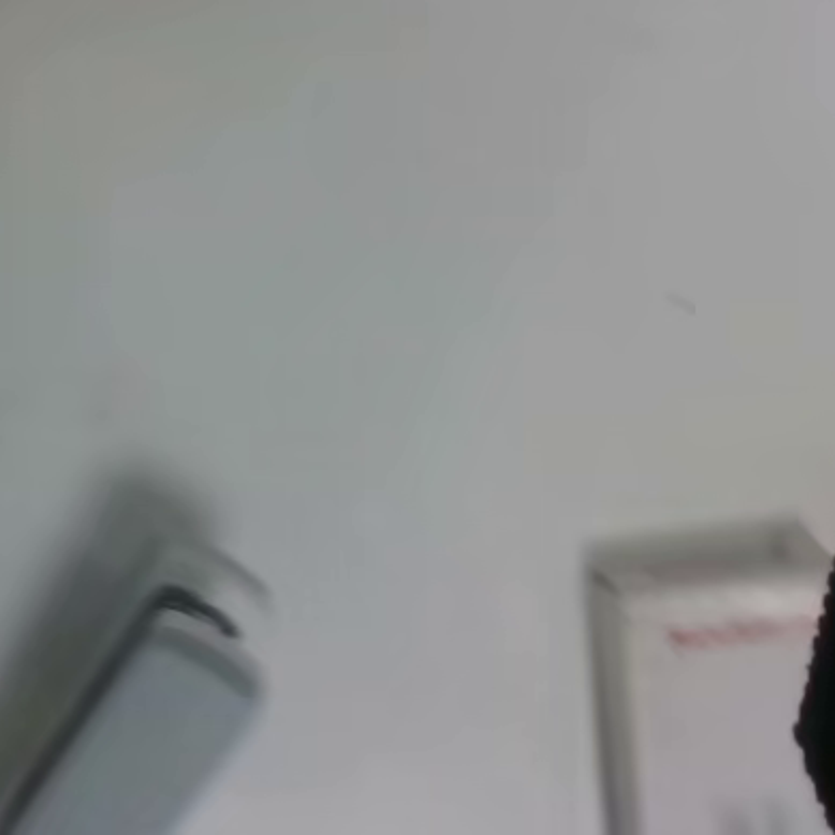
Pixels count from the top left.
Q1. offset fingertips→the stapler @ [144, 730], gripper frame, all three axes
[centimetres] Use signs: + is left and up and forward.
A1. (+2.5, -15.7, +17.6)

